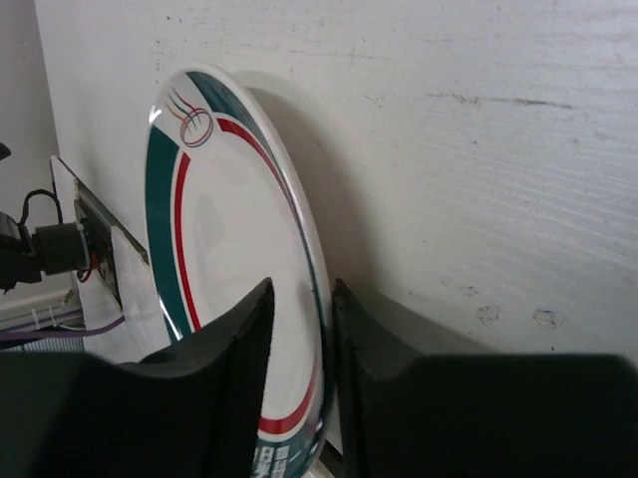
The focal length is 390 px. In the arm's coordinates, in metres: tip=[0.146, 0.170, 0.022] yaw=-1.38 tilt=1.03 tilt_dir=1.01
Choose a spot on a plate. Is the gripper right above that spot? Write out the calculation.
Plate: at (229, 218)
Spot straight below the gripper: (326, 281)
Gap right in the image ~ -0.075 m
Gap up in the image ~ 0.013 m
Image right, in the arm's axes = (cos(yaw), sin(yaw)) = (cos(-1.38), sin(-1.38)) = (0.190, -0.982)
Image up, in the arm's axes = (-sin(yaw), cos(yaw)) = (0.982, 0.190)
Move = gap right * image right + gap up * image up = -0.075 * (0.190, -0.982) + 0.013 * (0.982, 0.190) = (-0.001, 0.076) m
Target = tip + move = (0.146, 0.170) + (-0.001, 0.076) = (0.145, 0.246) m
Distance to move = sqrt((-0.001)**2 + 0.076**2) = 0.076 m
Lined up (within 0.02 m)? 0.076 >= 0.02, so no
